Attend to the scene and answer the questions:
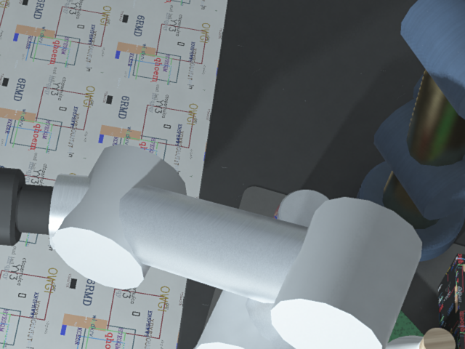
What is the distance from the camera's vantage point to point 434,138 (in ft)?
4.85

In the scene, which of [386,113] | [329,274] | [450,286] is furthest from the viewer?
[386,113]

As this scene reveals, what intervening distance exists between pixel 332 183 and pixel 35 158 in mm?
938

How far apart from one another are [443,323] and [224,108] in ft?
1.28

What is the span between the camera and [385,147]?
157.3 cm

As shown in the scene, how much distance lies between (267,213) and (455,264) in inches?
9.40

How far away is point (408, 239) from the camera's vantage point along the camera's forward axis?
1.24m

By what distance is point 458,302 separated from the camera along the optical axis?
1.55 m

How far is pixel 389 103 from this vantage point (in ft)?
5.86

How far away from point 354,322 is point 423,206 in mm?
381

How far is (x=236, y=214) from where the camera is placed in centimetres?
133.8

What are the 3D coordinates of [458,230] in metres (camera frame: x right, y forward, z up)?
(0.272, 1.655, -0.067)

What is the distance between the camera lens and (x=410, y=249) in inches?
49.02

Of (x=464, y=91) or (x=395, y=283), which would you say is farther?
(x=464, y=91)

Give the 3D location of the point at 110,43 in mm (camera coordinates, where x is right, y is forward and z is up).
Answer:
(-236, 2671, 253)

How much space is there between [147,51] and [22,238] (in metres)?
0.48

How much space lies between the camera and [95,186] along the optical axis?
1452 millimetres

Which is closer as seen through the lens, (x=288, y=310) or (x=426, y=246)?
(x=288, y=310)

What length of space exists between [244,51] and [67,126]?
829 mm

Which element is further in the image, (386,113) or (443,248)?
(386,113)

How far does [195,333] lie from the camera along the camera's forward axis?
1.57 meters

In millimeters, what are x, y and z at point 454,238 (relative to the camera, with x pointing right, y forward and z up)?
(267, 1652, -76)

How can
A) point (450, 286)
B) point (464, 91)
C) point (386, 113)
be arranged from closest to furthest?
1. point (464, 91)
2. point (450, 286)
3. point (386, 113)
